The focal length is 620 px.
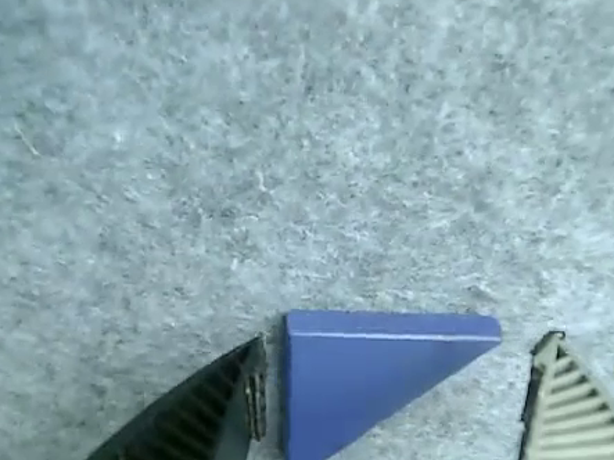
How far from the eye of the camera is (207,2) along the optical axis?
0.108m

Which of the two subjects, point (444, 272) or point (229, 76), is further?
point (444, 272)

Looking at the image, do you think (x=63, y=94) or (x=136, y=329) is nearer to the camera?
(x=63, y=94)

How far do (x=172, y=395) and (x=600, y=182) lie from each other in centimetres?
9.2

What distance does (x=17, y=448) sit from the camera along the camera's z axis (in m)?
0.153

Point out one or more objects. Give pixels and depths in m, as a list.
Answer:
- loose blue triangle [361, 369]: 0.133 m

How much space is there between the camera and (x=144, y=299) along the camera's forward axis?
0.135 meters

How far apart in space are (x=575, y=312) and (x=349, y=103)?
71mm

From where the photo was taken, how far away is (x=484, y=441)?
0.514 feet

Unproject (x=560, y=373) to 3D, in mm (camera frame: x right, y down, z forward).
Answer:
(43, 25, 107)

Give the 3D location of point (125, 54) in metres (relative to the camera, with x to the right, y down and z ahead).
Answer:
(-0.032, -0.031, 0.112)

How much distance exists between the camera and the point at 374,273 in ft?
0.440

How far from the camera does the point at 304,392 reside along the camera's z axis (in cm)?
13.5

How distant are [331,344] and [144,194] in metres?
0.049

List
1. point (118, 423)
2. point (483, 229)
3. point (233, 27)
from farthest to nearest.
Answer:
point (118, 423)
point (483, 229)
point (233, 27)

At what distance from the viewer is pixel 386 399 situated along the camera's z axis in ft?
0.451

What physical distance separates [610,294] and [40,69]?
0.124 m

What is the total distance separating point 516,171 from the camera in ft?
0.408
